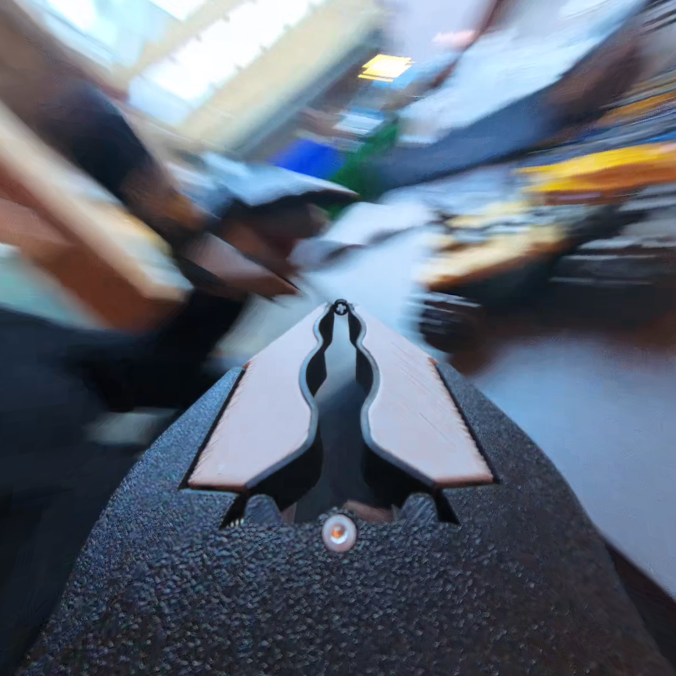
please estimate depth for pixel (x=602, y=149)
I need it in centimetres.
Pixel (x=602, y=149) appears at a camera distance of 25.1 centimetres.
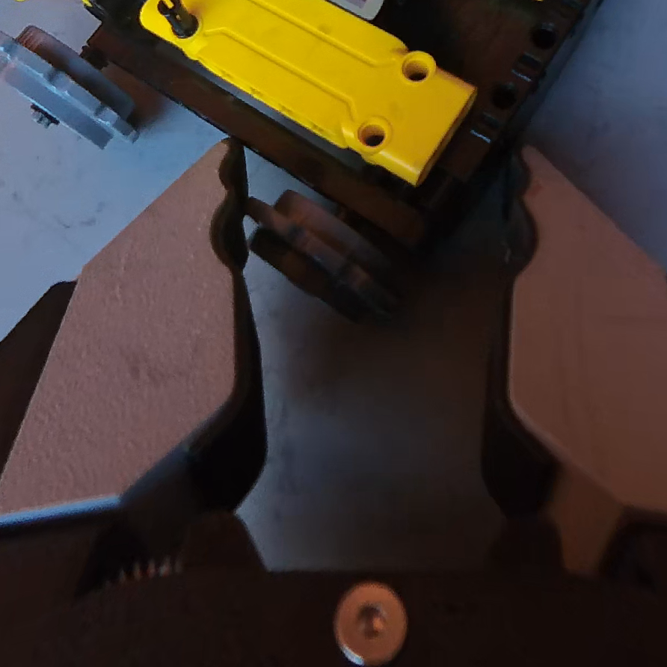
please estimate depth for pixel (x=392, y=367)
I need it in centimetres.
Pixel (x=392, y=367) appears at a camera distance of 14.8 centimetres.
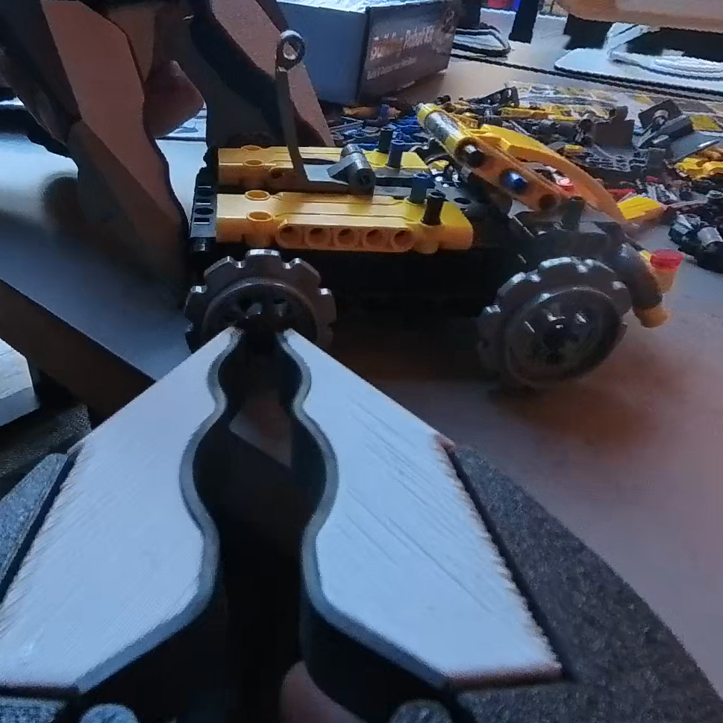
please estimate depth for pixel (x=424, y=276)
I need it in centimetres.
Pixel (x=424, y=276) appears at a camera distance of 18.9 centimetres.
